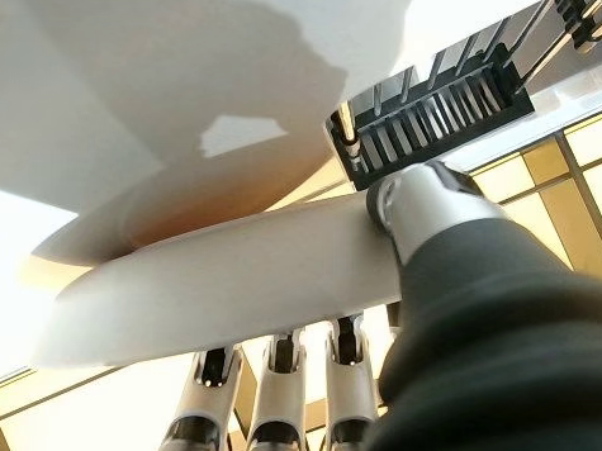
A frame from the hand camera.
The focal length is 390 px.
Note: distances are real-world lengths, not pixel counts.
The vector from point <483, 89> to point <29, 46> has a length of 45.4 cm.
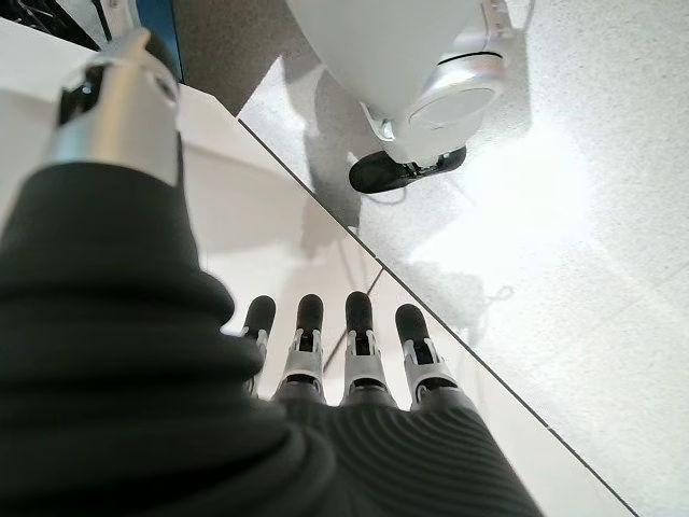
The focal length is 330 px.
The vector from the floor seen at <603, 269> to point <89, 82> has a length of 61.9 cm.
